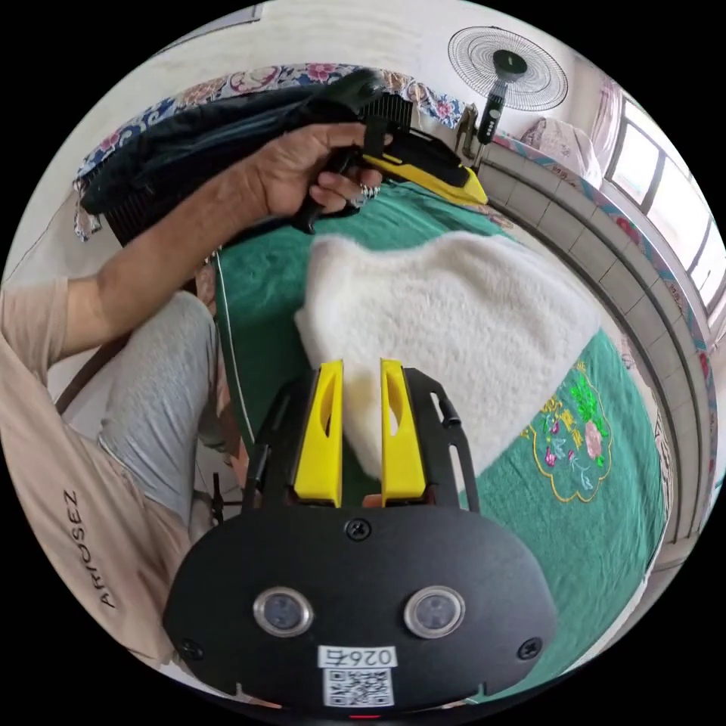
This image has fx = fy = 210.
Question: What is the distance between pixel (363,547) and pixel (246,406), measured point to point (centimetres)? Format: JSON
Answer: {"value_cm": 25}

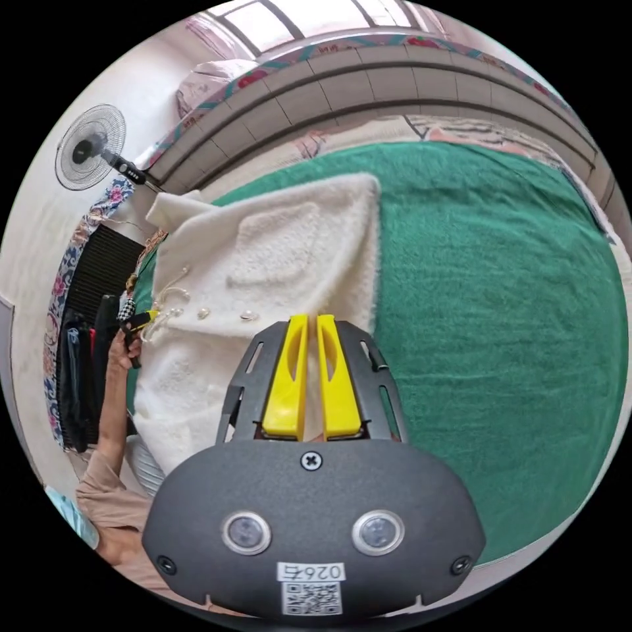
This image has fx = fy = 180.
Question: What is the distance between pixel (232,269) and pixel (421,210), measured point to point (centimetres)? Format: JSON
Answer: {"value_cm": 39}

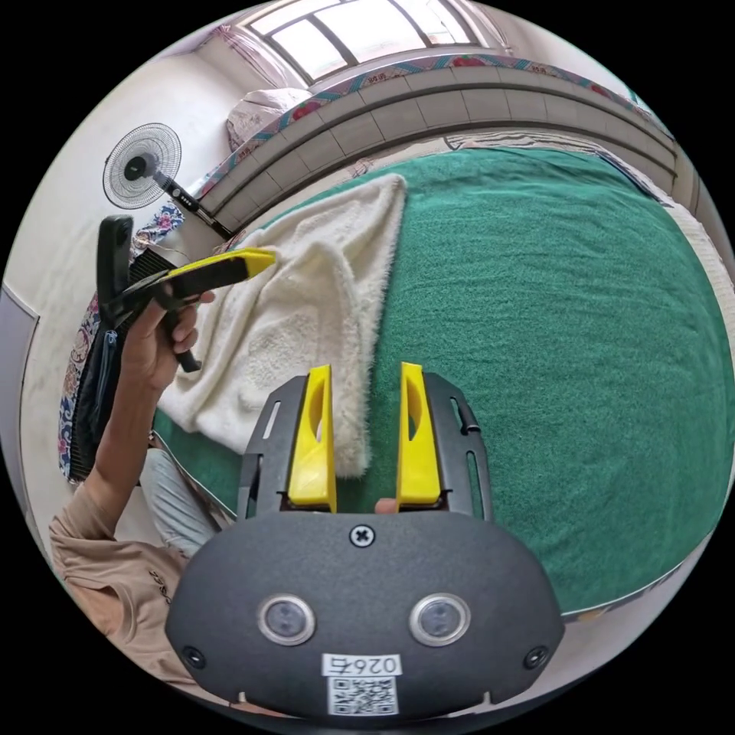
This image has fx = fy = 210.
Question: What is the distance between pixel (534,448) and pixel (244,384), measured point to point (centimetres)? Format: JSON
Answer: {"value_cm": 46}

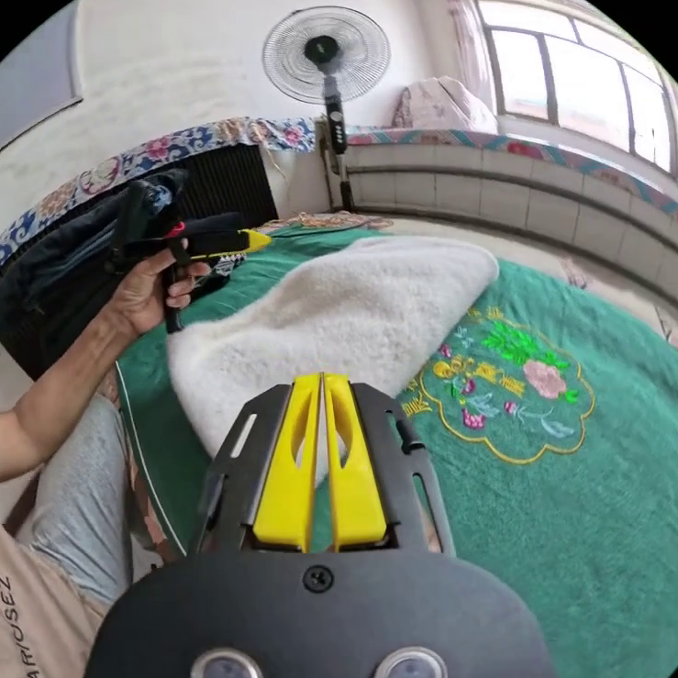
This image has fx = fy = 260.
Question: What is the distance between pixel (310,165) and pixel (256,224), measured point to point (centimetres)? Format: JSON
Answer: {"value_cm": 65}

